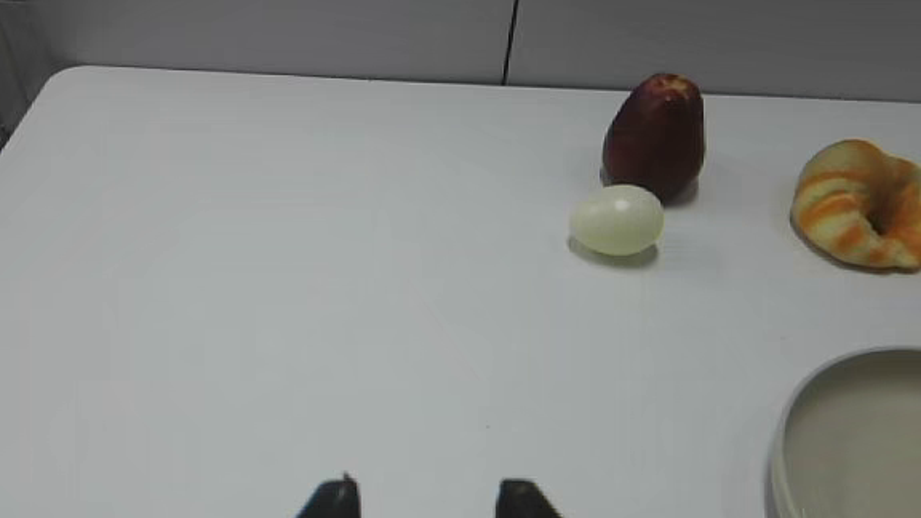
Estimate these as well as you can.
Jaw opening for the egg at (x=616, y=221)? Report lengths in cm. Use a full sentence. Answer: The real-world width of the egg at (x=616, y=221) is close to 5.6 cm.
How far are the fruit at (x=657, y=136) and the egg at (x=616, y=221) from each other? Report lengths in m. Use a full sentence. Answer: The Euclidean distance from the fruit at (x=657, y=136) to the egg at (x=616, y=221) measures 0.073 m.
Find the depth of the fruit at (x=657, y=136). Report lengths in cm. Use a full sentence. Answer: Seen from the camera, the fruit at (x=657, y=136) lies at a depth of 50.3 cm.
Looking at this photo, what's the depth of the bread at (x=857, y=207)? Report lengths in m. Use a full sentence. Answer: The bread at (x=857, y=207) sits 0.496 m from the camera.
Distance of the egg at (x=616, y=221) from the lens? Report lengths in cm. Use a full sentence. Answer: The egg at (x=616, y=221) lies at roughly 47.4 cm from the camera.
